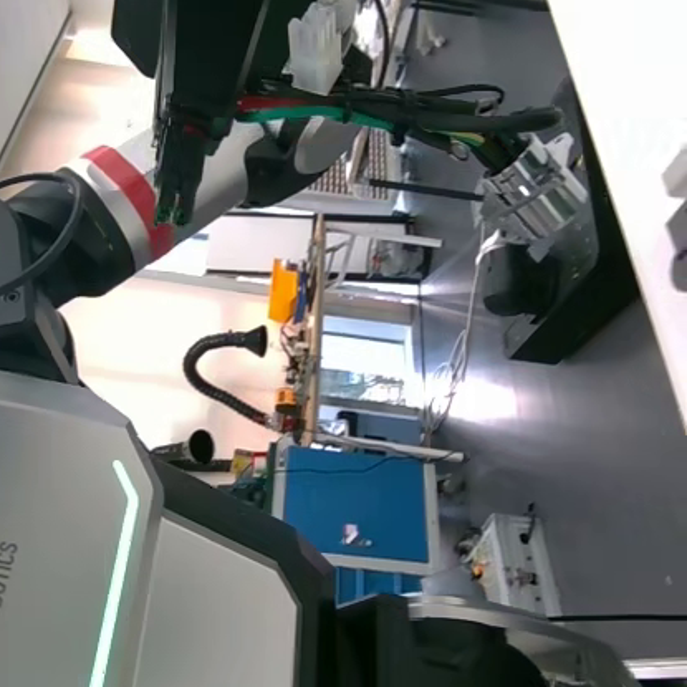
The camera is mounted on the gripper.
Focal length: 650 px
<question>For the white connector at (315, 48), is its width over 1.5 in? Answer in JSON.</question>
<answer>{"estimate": false}</answer>
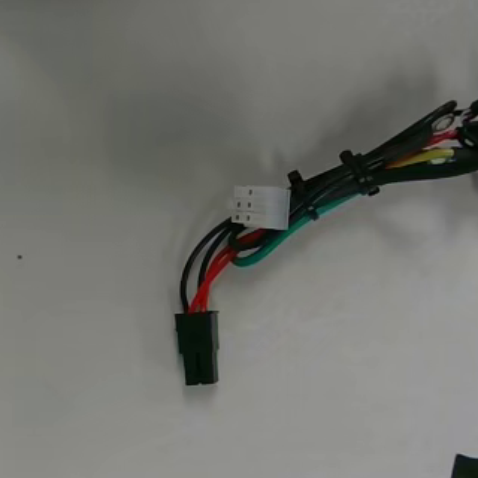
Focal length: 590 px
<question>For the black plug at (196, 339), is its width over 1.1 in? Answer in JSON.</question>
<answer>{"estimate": false}</answer>
